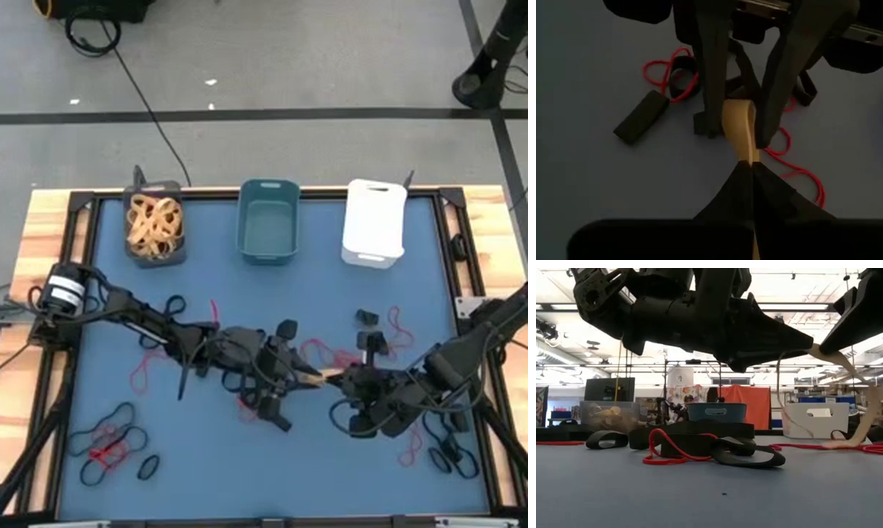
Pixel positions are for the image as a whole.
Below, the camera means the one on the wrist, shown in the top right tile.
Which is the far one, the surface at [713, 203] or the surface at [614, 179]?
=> the surface at [614, 179]
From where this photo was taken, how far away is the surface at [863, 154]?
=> roughly 10.0 in
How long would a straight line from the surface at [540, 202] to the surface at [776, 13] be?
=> roughly 8.5 in
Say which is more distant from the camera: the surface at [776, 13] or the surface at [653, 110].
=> the surface at [653, 110]
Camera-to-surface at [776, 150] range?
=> roughly 9.5 in
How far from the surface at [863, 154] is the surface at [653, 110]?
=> roughly 9.2 in
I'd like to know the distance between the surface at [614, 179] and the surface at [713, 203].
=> roughly 6.4 in
